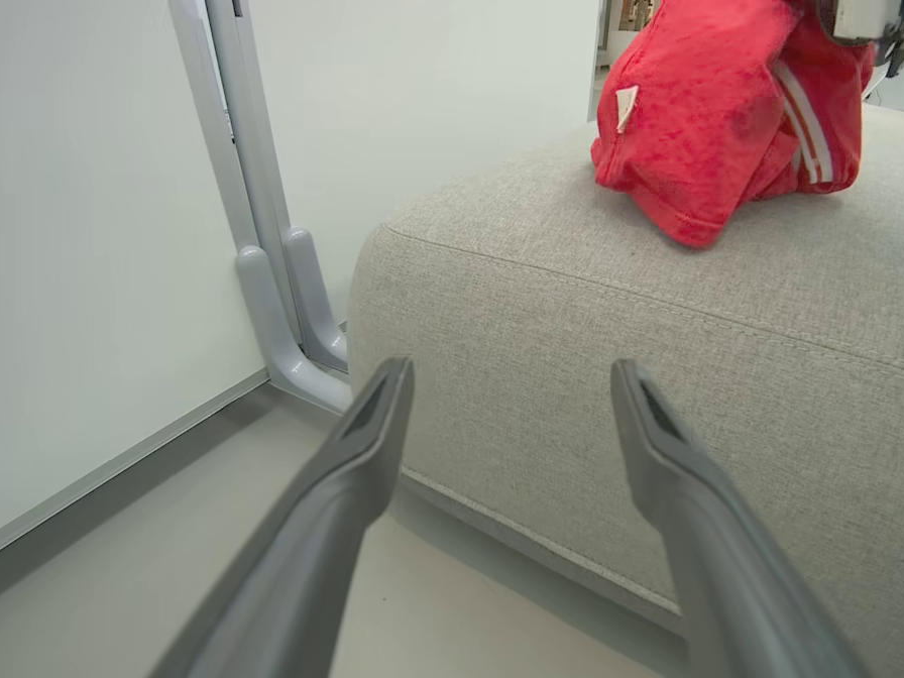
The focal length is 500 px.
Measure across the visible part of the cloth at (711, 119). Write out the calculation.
Physical span ≈ 17.2 cm
Endpoints: (600, 104), (859, 139)
Span in pixels = √((859 - 600)² + (139 - 104)²) = 261 px
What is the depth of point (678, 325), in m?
0.278
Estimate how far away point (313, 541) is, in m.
0.065
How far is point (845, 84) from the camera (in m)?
0.294
